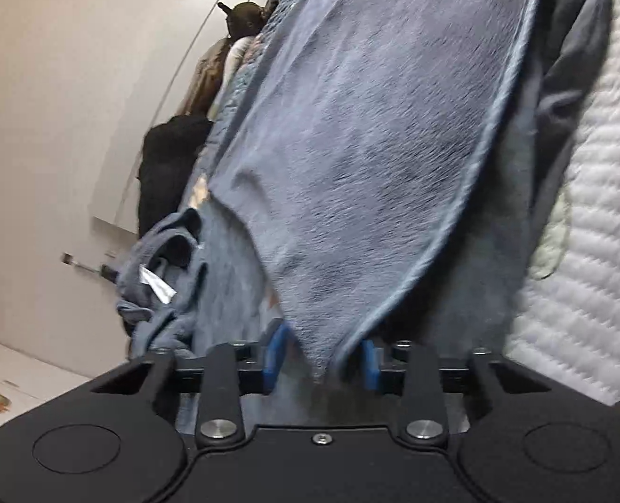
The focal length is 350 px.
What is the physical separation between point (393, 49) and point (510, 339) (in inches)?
7.18

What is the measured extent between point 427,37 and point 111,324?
225.8 centimetres

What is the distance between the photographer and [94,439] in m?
0.051

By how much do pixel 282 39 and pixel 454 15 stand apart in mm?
537

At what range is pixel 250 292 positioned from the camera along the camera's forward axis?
30.5 centimetres

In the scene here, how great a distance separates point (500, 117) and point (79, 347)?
96.70 inches

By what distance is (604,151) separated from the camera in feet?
0.329

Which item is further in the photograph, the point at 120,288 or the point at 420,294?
the point at 120,288

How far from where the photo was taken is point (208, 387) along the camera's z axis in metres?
0.079

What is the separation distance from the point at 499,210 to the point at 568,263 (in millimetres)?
35

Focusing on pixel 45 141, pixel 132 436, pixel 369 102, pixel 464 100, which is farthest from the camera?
pixel 45 141

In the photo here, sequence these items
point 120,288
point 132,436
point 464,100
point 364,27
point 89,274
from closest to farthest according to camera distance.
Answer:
1. point 132,436
2. point 464,100
3. point 364,27
4. point 120,288
5. point 89,274

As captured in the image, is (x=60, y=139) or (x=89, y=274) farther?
(x=89, y=274)

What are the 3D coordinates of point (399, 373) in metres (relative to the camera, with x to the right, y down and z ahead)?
(0.025, 0.035, 0.093)

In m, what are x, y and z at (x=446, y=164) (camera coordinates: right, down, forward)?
(0.055, -0.035, 0.132)

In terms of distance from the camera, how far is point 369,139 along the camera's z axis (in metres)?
0.179

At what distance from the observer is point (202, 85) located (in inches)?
55.76

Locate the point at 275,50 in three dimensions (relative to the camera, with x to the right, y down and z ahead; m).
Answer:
(-0.069, -0.382, 0.590)

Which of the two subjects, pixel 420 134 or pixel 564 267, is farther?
pixel 420 134

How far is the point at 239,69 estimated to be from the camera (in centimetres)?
134.1

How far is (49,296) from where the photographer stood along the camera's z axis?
173.5 centimetres

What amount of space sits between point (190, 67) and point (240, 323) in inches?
69.85

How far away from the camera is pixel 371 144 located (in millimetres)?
176
